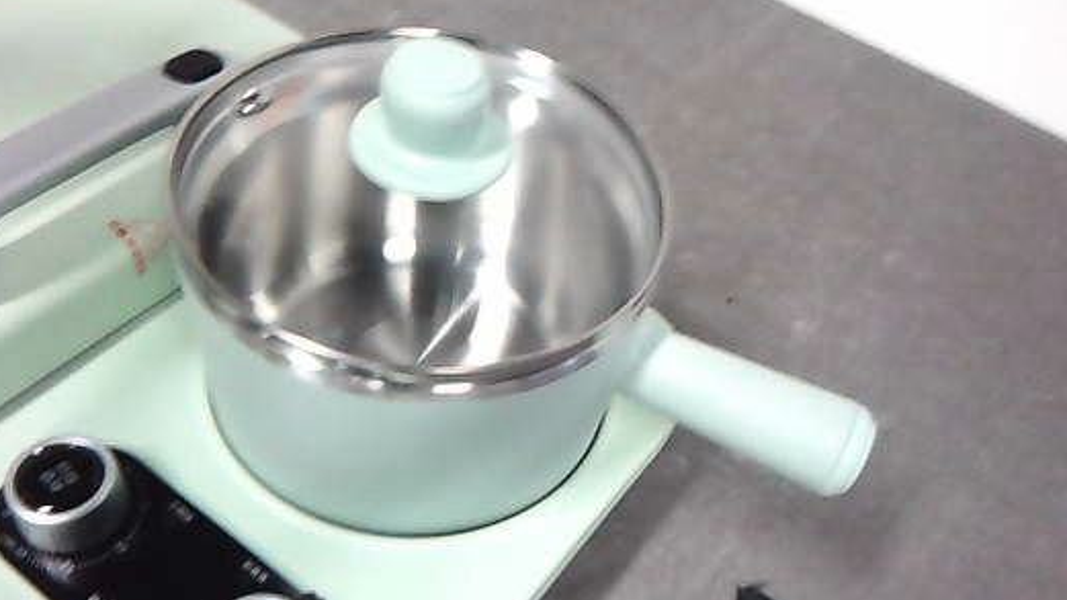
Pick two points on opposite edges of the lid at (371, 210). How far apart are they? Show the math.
Real span ≈ 15.2 cm
Edge pixels: (175, 210), (660, 210)
Apparent span = 660 - 175 = 485 px
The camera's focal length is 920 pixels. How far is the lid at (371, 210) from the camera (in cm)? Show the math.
Distance from the camera = focal length * real span / apparent span = 920 * 15.2 / 485 = 28.8 cm
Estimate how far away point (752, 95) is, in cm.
60.2
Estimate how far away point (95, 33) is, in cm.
40.4
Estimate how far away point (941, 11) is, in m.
0.619
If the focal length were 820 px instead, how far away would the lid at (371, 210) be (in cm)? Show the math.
Distance from the camera = focal length * real span / apparent span = 820 * 15.2 / 485 = 25.7 cm
